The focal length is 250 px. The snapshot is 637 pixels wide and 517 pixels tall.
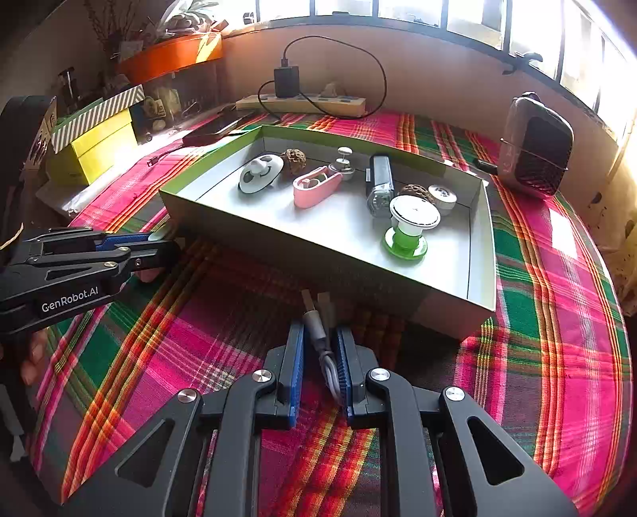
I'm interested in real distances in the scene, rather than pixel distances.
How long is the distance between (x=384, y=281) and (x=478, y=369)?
8.0 cm

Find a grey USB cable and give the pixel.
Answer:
(318, 325)

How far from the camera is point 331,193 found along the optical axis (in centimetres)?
20.4

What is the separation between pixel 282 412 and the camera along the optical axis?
65 millimetres

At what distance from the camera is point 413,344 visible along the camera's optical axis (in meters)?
0.122

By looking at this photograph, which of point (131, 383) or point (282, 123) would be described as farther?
point (282, 123)

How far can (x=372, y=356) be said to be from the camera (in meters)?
0.090

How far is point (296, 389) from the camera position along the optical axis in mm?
74

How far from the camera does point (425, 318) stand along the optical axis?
0.396 ft

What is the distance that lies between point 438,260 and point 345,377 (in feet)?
0.392

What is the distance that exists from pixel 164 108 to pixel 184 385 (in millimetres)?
579

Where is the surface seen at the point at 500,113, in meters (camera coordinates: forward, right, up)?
(0.325, 0.383, 0.321)

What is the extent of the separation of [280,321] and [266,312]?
0.42 inches

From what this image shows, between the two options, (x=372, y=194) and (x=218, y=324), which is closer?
(x=218, y=324)

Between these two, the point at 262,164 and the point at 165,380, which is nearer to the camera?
the point at 165,380

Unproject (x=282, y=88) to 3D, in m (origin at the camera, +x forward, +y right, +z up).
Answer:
(0.380, -0.065, 0.345)

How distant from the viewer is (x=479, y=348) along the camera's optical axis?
0.384 feet

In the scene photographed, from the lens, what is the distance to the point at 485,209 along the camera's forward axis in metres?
0.150
